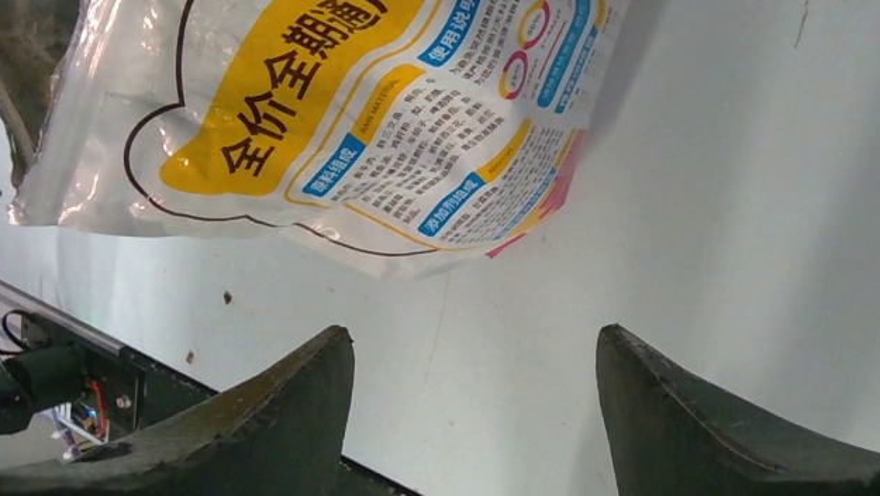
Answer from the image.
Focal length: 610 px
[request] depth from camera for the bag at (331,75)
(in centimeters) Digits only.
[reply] 18.7
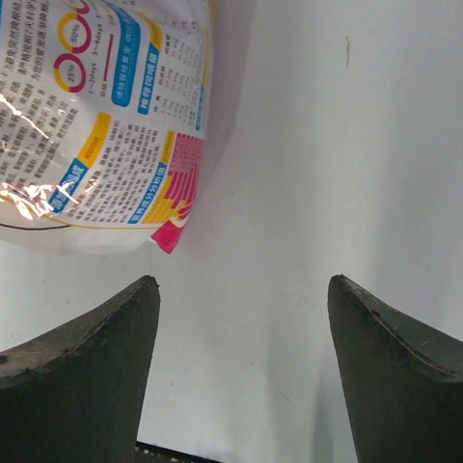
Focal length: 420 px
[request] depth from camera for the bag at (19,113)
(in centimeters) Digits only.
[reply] 19.5
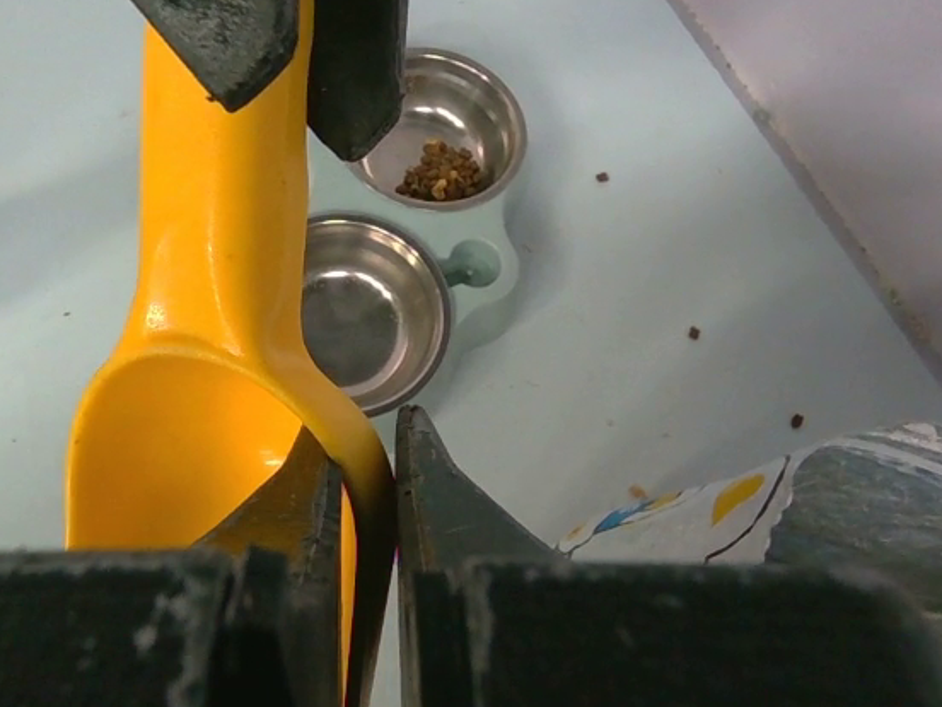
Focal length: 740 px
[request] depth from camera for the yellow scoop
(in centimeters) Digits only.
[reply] 12.0
